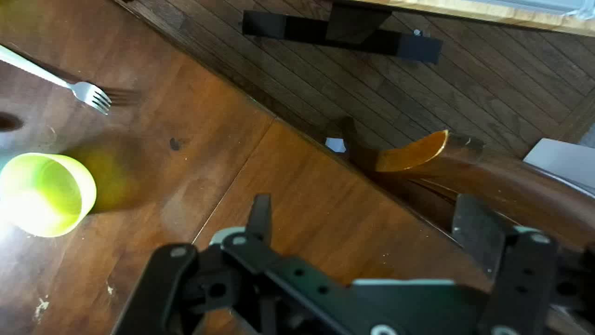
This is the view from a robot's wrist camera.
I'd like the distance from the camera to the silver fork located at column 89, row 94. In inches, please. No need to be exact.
19
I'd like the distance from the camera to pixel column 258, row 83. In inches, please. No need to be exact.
49
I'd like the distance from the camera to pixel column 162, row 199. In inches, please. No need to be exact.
20
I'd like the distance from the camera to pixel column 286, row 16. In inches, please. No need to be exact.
46
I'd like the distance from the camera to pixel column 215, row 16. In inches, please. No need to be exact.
47
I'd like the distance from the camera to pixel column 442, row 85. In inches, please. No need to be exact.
48
